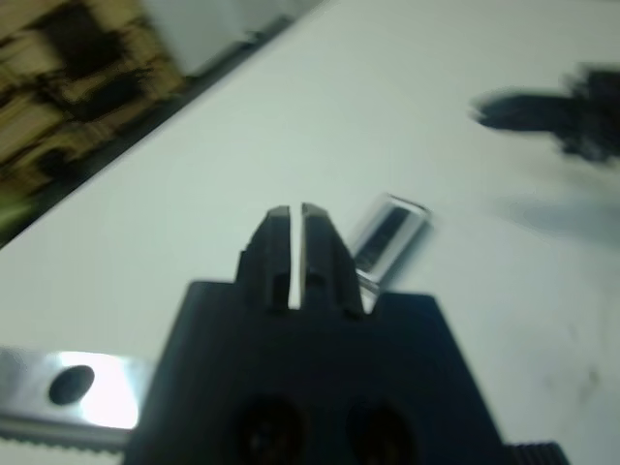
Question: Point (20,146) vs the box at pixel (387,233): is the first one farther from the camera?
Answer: yes

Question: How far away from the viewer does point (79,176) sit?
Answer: 212.3 centimeters

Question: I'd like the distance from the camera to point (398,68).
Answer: 51.6 centimeters

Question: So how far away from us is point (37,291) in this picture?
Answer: 43.0 centimeters

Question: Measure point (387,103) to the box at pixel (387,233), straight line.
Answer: 27.4 centimeters

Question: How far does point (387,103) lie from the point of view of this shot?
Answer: 46.2 centimeters

